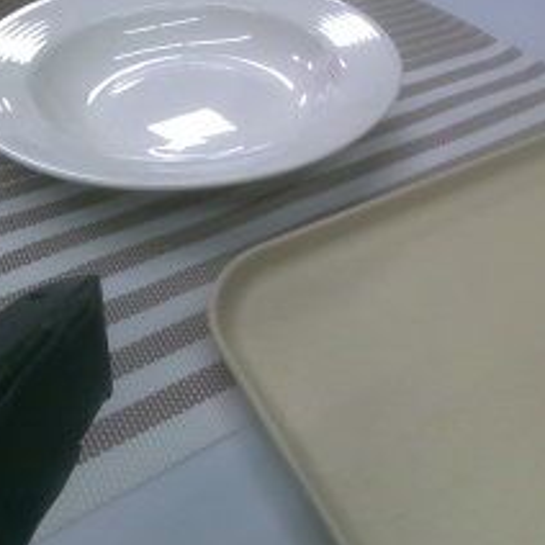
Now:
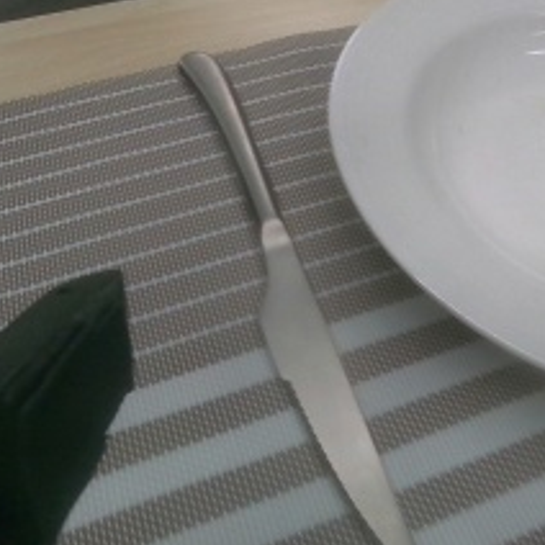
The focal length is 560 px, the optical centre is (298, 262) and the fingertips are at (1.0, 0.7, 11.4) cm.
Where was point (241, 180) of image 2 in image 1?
out of view
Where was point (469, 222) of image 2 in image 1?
[89, 132]
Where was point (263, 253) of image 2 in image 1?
out of view
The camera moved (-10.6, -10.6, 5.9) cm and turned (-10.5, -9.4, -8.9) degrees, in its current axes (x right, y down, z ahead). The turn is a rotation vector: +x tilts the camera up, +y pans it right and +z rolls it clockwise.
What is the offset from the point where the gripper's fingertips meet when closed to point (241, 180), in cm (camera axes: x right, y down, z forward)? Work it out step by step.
In image 1: out of view, so can't triangulate
Estimated depth ≈ 22.4 cm
Right of the camera = (x - centre x) × depth / focal length = (241 - 298) × 22.4 / 560 = -2.3 cm
Down from the camera = (y - centre y) × depth / focal length = (180 - 262) × 22.4 / 560 = -3.3 cm
Offset = (right, down, depth) - fingertips = (-2.3, -3.3, 22.4) - (1.0, 0.7, 11.4) = (-3.3, -4.0, 11.0) cm
Between the fingers? no
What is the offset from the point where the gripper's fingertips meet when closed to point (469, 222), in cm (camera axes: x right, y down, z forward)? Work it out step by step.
In image 1: (89, 132)
Lens distortion: small
Without the rotation = (89, 132) rotated by (10.5, 9.4, 8.9) degrees = (209, 1)
Disparity in x = 209 - 469 = -260 px
Pixels from centre = 209 - 298 = -89 px
Depth = (focal length × move right - pixels from centre × move ahead) / disparity = (560 × (-10.6) - (-89) × 5.9) / (-260) = (-5936 - (-525.1)) / (-260) = -5410.9 / (-260) = 20.8 cm
Right of the camera = (x - centre x) × depth / focal length = (469 - 298) × 20.8 / 560 = 6.4 cm
Down from the camera = (y - centre y) × depth / focal length = (222 - 262) × 20.8 / 560 = -1.5 cm
Offset = (right, down, depth) - fingertips = (6.4, -1.5, 20.8) - (1.0, 0.7, 11.4) = (5.4, -2.2, 9.4) cm
Between the fingers? no
